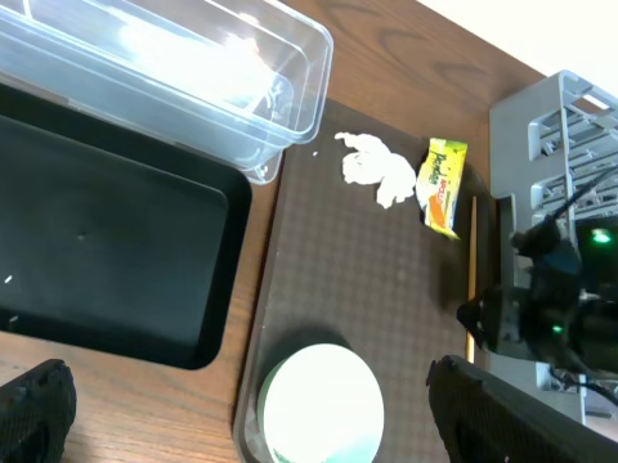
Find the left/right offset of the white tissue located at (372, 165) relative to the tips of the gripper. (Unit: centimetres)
14.6 to the right
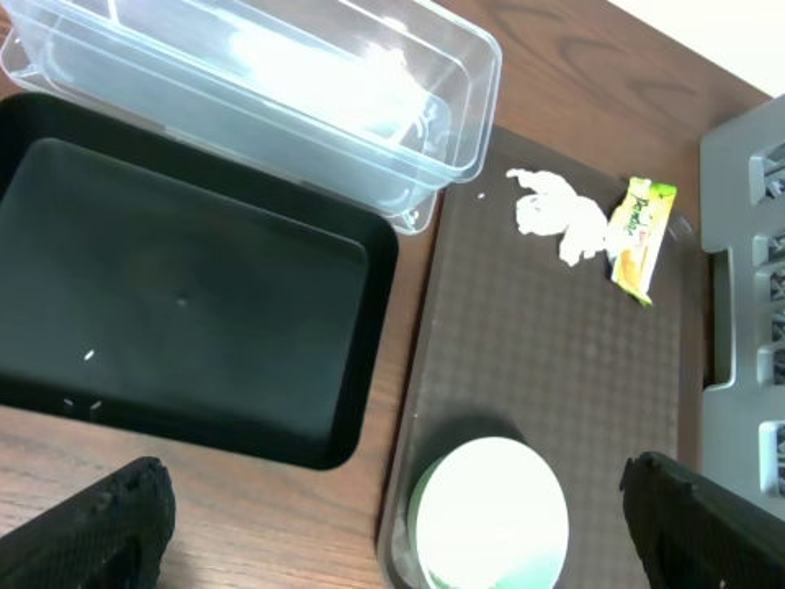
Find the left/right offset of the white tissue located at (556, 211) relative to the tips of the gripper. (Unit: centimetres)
15.1 to the right
